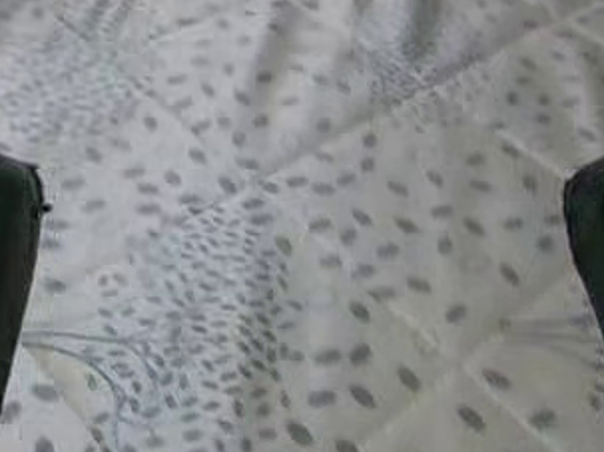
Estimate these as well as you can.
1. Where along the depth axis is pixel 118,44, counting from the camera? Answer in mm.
346 mm
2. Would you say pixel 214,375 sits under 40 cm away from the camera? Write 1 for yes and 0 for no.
1
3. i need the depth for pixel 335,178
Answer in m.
0.307 m
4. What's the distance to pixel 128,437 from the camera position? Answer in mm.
229 mm
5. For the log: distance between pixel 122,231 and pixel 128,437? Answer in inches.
2.9 in
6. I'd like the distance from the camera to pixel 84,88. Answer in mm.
323 mm
